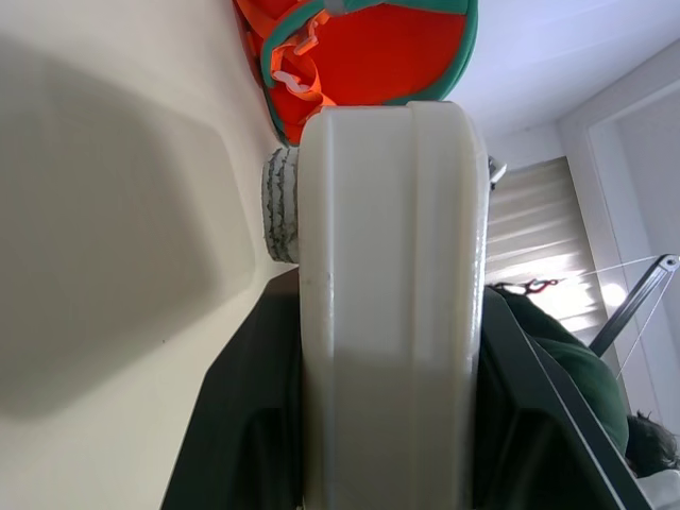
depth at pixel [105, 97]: 131 mm
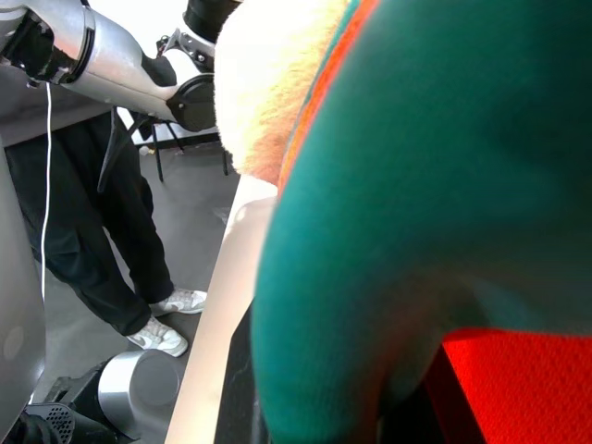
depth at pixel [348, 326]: 53 mm
